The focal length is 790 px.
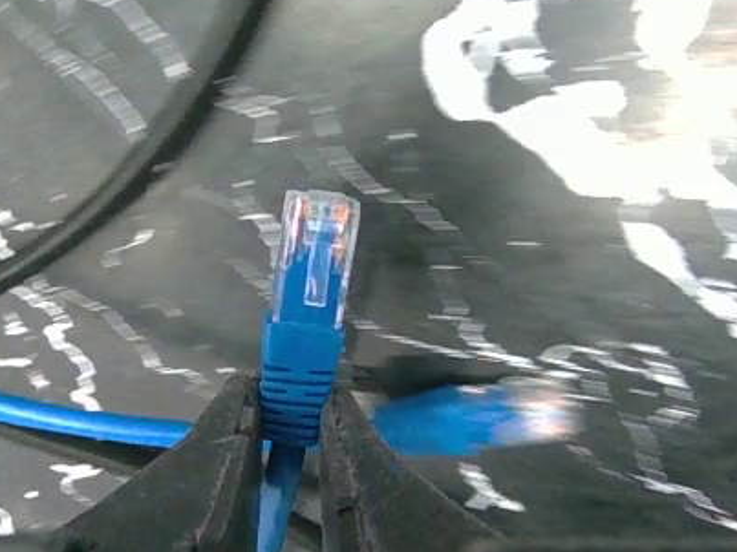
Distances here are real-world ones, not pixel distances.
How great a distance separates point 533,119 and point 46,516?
16.8 cm

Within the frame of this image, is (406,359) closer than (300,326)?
No

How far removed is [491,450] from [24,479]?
0.13 m

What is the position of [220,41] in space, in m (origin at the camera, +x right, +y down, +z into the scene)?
(-0.030, -0.048, 0.161)

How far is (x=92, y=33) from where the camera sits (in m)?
0.16

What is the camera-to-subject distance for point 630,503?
0.19m

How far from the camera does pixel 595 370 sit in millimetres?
175

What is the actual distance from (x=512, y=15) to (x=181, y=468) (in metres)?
0.10

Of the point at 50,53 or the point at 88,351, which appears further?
the point at 88,351

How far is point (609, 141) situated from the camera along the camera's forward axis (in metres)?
0.16

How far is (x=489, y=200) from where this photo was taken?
166 mm

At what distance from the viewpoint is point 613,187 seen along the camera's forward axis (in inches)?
6.34

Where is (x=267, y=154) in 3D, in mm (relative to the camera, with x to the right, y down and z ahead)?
(-22, -26, 169)

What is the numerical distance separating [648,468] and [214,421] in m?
0.11

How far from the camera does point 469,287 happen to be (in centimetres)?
17.3

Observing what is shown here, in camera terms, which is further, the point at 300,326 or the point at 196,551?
the point at 300,326

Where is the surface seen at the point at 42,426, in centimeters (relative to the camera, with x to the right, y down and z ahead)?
(-8.2, 3.8, 19.3)

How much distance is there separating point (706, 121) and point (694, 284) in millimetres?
33

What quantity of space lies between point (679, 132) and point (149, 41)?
0.11 meters

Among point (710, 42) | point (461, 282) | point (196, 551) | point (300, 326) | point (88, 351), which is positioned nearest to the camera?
point (196, 551)

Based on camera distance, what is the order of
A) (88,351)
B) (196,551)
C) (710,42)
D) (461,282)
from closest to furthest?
1. (196,551)
2. (710,42)
3. (461,282)
4. (88,351)

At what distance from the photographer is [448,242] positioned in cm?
17.0

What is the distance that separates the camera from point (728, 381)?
0.17 m
